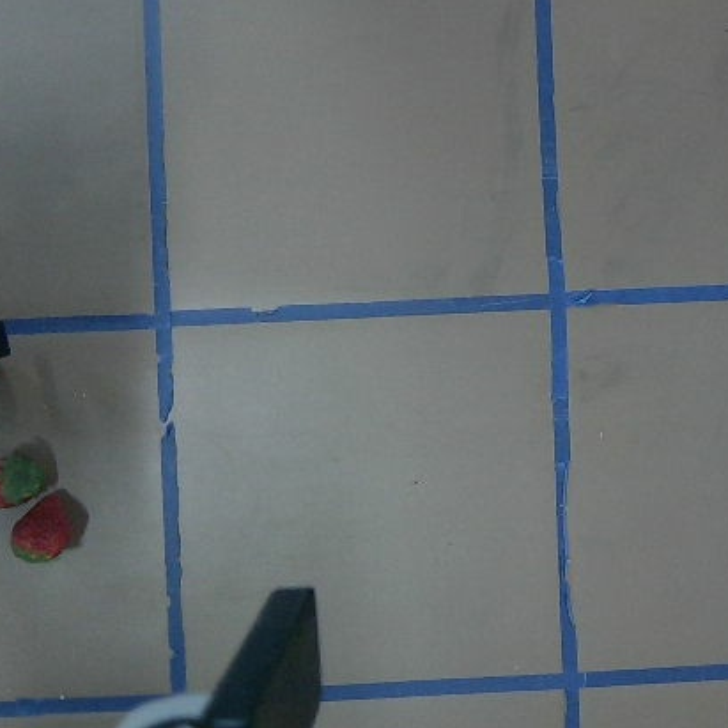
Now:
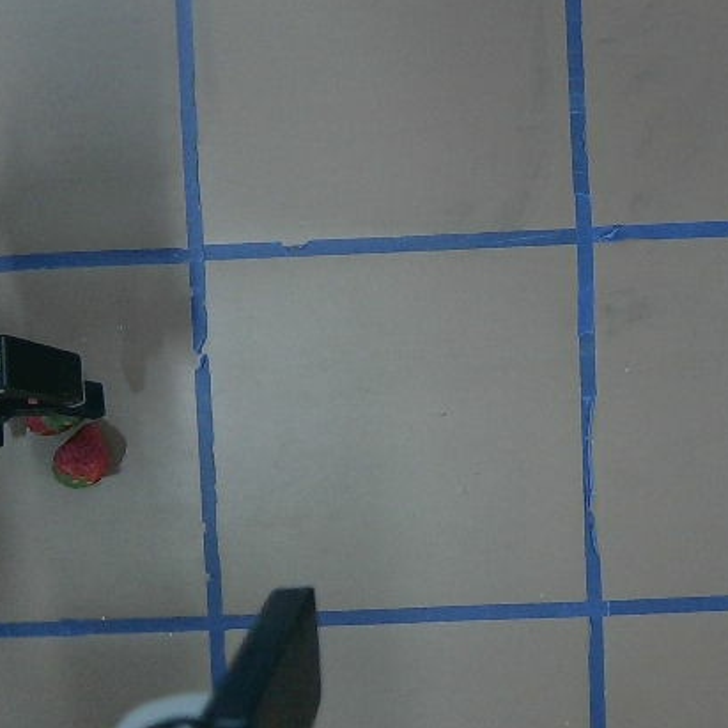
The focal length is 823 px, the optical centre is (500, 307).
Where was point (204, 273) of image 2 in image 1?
[171, 339]
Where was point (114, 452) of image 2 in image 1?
[75, 525]
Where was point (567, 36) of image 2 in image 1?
[540, 103]
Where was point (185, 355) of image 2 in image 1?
[150, 423]
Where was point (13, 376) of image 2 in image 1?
moved
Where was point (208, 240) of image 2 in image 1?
[175, 305]
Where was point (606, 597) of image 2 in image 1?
[582, 669]
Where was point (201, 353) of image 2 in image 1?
[166, 421]
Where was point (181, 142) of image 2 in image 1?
[149, 207]
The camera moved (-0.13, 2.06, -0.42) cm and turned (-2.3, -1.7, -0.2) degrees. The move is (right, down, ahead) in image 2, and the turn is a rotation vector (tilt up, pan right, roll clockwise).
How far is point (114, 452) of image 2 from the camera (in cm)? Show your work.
Same point in image 1: (75, 525)
Lens distortion: small
With the camera's turn undone = (75, 525) rotated by (2.3, 1.7, 0.2) degrees = (109, 486)
Parallax in y = 486 - 452 = 34 px
Pixels from centre = 486 - 307 = 179 px
Depth = (focal length * move down - pixels from centre * move ahead) / parallax = (823 * 2.06 - 179 * (-0.42)) / 34 = (1695.38 - (-75.18)) / 34 = 1770.56 / 34 = 52.1 cm
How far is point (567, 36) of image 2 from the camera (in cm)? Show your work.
Same point in image 1: (540, 103)
Lens distortion: small
With the camera's turn undone = (540, 103) rotated by (2.3, 1.7, 0.2) degrees = (566, 67)
Parallax in y = 67 - 36 = 31 px
Pixels from centre = 67 - 307 = -240 px
Depth = (focal length * move down - pixels from centre * move ahead) / parallax = (823 * 2.06 - (-240) * (-0.42)) / 31 = (1695.38 - 100.8) / 31 = 1594.58 / 31 = 51.4 cm
